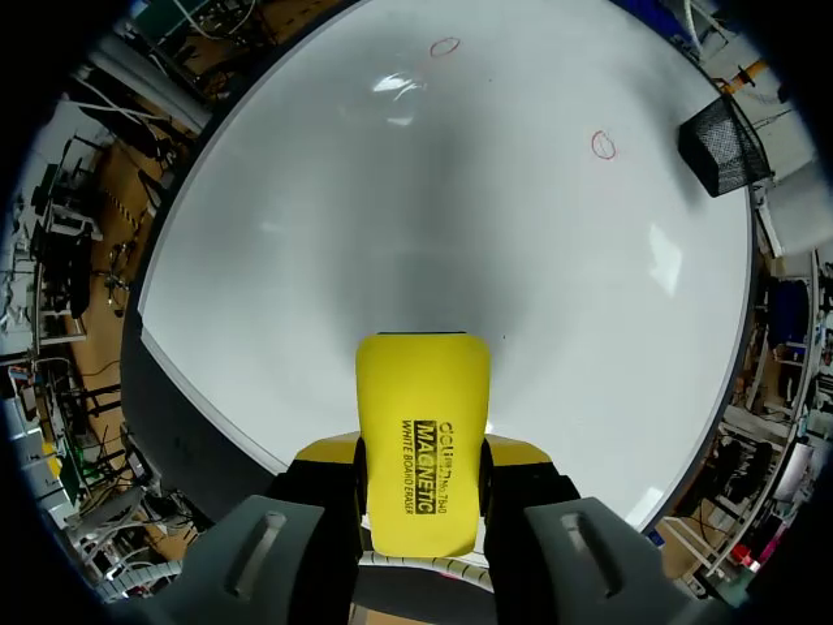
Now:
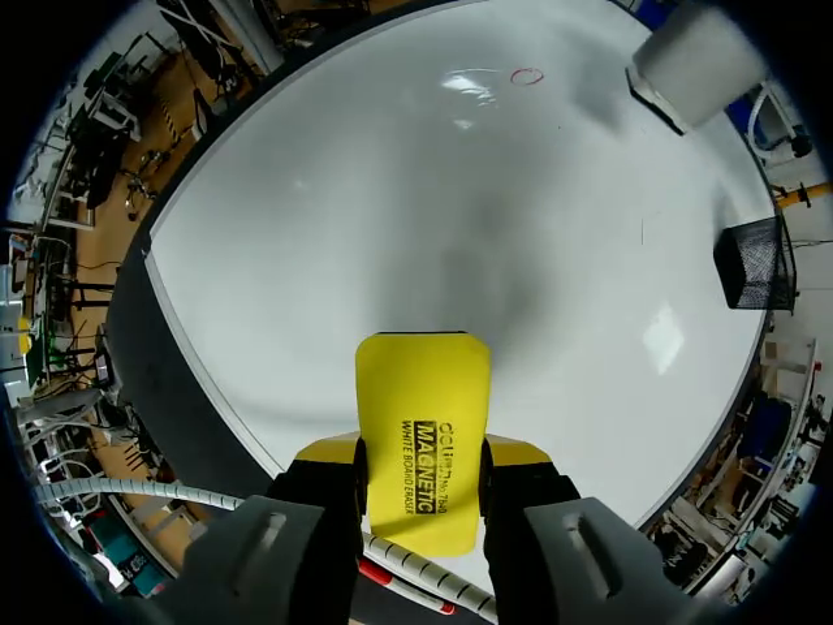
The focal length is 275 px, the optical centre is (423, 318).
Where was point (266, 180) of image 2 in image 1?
[230, 232]
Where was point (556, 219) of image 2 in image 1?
[515, 179]
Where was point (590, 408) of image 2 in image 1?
[610, 351]
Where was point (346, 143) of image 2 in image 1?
[295, 174]
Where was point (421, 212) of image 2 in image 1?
[383, 214]
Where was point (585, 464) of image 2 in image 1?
[623, 408]
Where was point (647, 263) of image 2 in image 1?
[618, 193]
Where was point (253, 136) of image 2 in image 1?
[206, 195]
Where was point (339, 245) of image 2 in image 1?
[315, 270]
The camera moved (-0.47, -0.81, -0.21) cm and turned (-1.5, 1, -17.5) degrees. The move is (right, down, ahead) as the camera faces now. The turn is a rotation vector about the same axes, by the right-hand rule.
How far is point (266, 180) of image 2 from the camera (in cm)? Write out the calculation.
Match in image 1: (230, 232)
Lens distortion: too large to triangulate
Estimated depth ≈ 16.3 cm
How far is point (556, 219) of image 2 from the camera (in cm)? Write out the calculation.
Match in image 1: (515, 179)
Lens distortion: too large to triangulate
Estimated depth ≈ 15.9 cm
